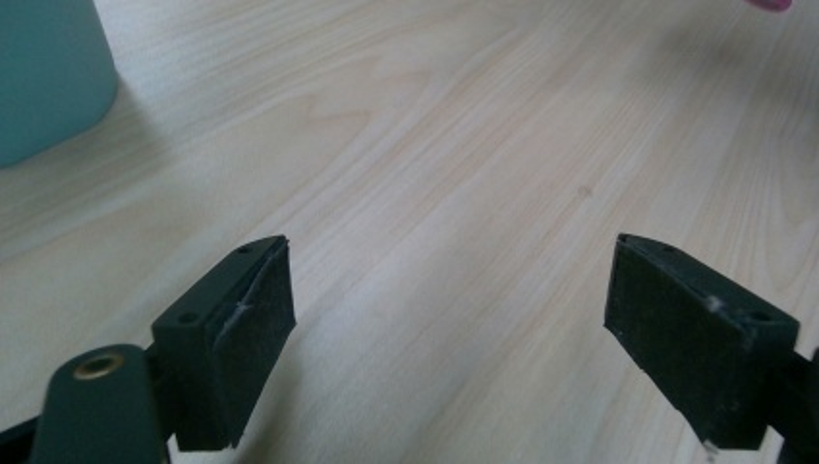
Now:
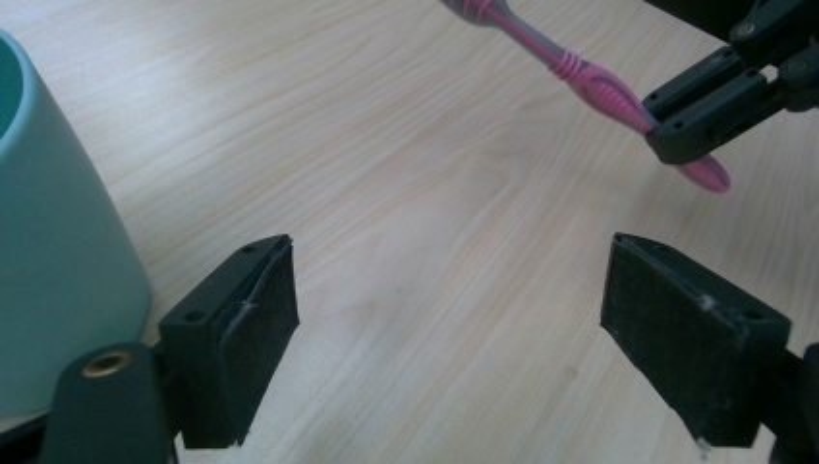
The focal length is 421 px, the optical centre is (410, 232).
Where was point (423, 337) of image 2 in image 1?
[424, 146]
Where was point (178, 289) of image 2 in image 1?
[151, 81]
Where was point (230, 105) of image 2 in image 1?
out of view
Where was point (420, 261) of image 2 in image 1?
[420, 83]
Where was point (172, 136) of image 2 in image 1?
out of view
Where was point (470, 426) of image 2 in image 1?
[476, 227]
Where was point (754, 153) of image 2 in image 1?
[775, 29]
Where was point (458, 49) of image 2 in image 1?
out of view
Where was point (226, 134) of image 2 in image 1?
out of view
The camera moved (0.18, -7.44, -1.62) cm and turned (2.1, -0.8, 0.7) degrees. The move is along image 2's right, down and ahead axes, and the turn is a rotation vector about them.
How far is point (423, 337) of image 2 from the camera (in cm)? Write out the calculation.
Same point in image 1: (424, 146)
Lens distortion: small
Without the rotation = (424, 146) rotated by (-2.1, 0.8, -0.7) degrees = (429, 162)
Shift in y = 162 - 337 = -175 px
Pixels from centre = 162 - 232 = -70 px
Depth = (focal length * move down - pixels from centre * move ahead) / shift = (421 * (-7.44) - (-70) * (-1.62)) / (-175) = (-3132.24 - 113.4) / (-175) = -3245.64 / (-175) = 18.5 cm
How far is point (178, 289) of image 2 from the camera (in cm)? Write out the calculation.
Same point in image 1: (151, 81)
Lens distortion: small
Without the rotation = (151, 81) rotated by (-2.1, 0.8, -0.7) degrees = (160, 102)
Shift in y = 102 - 289 = -187 px
Pixels from centre = 102 - 232 = -130 px
Depth = (focal length * move down - pixels from centre * move ahead) / shift = (421 * (-7.44) - (-130) * (-1.62)) / (-187) = (-3132.24 - 210.6) / (-187) = -3342.84 / (-187) = 17.9 cm
